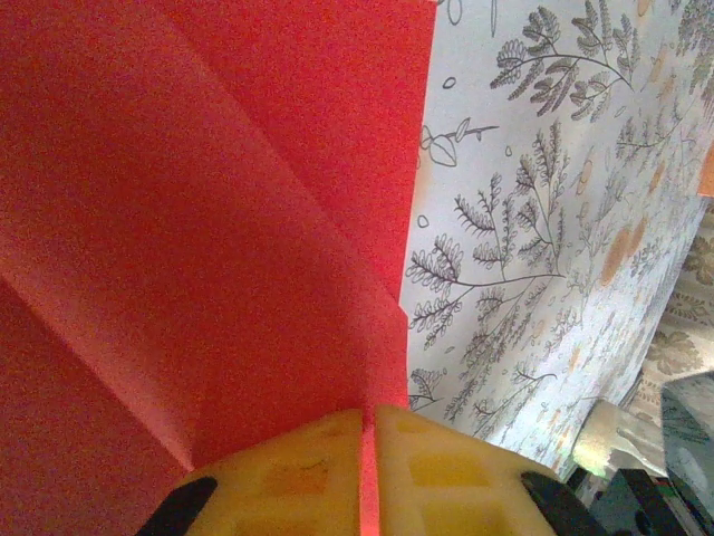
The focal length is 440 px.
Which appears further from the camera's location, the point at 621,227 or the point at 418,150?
the point at 621,227

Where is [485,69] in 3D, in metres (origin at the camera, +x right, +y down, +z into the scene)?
(0.028, -0.045, 0.098)

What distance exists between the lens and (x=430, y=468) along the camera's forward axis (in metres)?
0.07

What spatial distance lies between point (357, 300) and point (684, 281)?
655 mm

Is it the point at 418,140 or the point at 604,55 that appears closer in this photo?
the point at 418,140

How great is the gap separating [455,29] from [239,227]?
6.0 centimetres

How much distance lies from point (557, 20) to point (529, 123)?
0.03 meters

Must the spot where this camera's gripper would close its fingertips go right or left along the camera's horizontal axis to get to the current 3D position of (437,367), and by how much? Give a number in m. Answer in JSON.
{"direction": "right", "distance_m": 0.022}

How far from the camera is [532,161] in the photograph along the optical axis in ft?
0.43

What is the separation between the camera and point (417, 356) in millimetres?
122

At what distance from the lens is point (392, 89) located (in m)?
0.08

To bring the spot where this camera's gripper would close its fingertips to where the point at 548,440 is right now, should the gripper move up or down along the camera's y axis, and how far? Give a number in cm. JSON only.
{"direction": "down", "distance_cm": 8.4}

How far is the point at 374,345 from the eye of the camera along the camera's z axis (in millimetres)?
90

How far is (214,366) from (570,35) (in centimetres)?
12.7

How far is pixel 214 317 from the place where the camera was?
63 mm

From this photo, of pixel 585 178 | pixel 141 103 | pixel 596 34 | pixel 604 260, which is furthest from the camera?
pixel 604 260

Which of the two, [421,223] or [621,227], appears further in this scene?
[621,227]

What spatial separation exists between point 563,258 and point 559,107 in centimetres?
7.4

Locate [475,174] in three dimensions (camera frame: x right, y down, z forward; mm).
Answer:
(29, -24, 110)

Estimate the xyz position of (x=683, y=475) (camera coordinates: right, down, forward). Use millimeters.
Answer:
(88, 56, 118)

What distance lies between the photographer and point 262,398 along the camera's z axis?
0.07 meters

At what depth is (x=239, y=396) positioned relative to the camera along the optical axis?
70mm

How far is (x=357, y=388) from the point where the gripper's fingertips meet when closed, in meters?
0.01

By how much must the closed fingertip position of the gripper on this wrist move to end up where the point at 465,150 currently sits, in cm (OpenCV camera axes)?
(2.3, -6.3, 0.9)

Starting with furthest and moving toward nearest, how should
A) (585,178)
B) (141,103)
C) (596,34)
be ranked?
(585,178), (596,34), (141,103)

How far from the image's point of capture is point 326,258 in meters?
0.07

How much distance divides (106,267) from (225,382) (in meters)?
0.03
